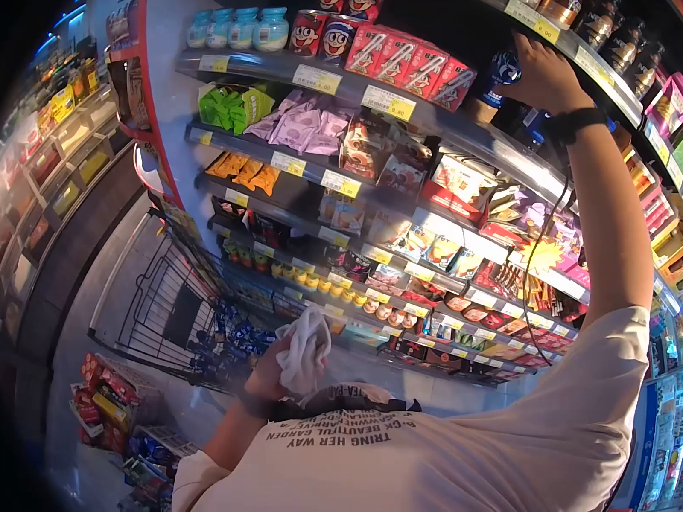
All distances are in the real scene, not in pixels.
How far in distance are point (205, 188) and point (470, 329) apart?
1098mm

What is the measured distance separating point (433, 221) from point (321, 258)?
429mm

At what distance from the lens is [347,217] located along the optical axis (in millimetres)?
678

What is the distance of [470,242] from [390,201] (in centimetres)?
24.8

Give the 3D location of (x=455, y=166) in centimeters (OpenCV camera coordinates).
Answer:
(24.1, -19.8, 50.6)

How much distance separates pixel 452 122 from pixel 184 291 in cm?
101.1

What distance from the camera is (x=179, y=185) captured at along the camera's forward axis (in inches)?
28.66

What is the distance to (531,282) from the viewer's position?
715 millimetres

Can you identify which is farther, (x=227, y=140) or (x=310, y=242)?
(x=310, y=242)

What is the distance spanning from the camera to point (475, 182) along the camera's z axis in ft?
1.689

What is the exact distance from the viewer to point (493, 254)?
597mm

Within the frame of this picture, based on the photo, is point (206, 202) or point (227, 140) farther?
point (206, 202)

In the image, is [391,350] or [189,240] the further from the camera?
[391,350]

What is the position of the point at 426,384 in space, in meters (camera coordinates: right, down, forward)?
(0.520, 0.821, 1.466)

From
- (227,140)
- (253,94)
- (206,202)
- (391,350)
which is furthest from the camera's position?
(391,350)

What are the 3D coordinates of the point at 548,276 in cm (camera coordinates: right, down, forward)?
(53.4, 5.1, 52.4)

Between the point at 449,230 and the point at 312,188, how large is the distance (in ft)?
1.472

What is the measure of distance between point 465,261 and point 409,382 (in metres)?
1.071

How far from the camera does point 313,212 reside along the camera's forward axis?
82.1 cm

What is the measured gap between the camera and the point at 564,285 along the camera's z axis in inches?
20.35

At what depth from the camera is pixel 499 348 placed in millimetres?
1031

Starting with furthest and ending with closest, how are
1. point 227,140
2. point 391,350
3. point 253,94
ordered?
point 391,350 → point 227,140 → point 253,94

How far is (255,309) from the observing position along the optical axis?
3.823 feet
